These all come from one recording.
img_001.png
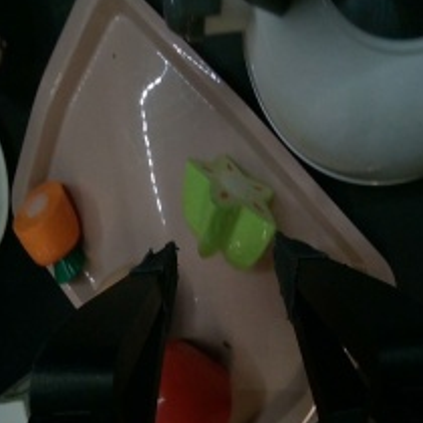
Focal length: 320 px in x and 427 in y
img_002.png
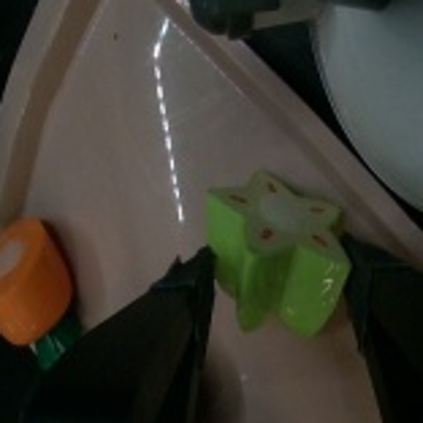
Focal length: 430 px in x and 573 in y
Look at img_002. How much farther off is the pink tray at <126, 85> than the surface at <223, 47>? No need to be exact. 1 in.
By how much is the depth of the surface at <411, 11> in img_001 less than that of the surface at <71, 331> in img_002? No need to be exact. 3 in.
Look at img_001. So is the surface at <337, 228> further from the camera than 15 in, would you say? Nope.
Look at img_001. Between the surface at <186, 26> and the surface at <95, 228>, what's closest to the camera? The surface at <186, 26>.
